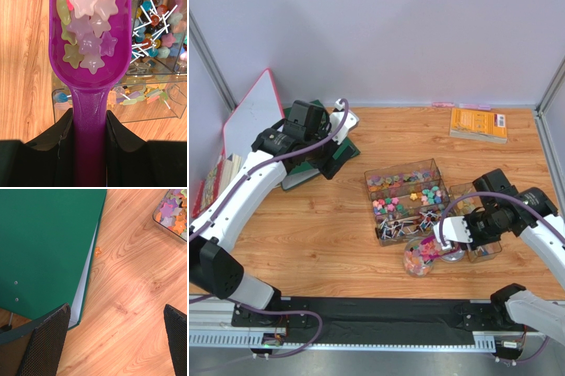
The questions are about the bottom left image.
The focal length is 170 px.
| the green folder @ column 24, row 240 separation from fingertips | 11.9 inches. |
